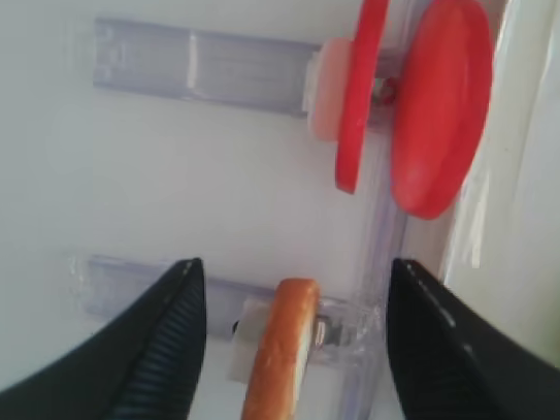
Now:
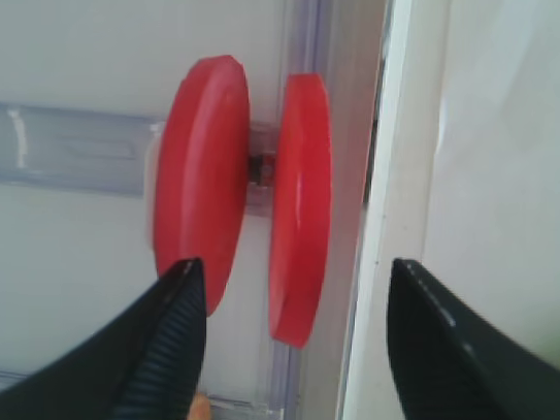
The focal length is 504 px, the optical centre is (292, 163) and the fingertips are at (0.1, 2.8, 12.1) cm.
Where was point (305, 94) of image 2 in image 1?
[466, 15]
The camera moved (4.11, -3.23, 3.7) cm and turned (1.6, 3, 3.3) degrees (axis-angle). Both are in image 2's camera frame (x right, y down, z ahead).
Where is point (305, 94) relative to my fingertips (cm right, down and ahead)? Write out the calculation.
Match in image 1: (466, 15)
Lens distortion: small
With the camera's turn undone = (466, 15) rotated by (-1.6, -3, -3.3) degrees = (428, 24)
Parallax in x = 428 - 305 = 123 px
Pixels from centre = 428 - 292 = 136 px
Depth = (focal length · move right - pixels from centre · move ahead) / parallax = (504 · 4.11 - 136 · 3.7) / 123 = (2071.44 - 503.2) / 123 = 1568.24 / 123 = 12.7 cm
Right of the camera = (x - centre x) · depth / focal length = (305 - 292) · 12.7 / 504 = 0.3 cm
Down from the camera = (y - centre y) · depth / focal length = (94 - 163) · 12.7 / 504 = -1.7 cm
From the fingertips = (right, down, depth) - fingertips = (0.3, -1.7, 12.7) - (0.1, 2.8, 12.1) = (0.2, -4.5, 0.6) cm
Is that point where the fingertips would close? no
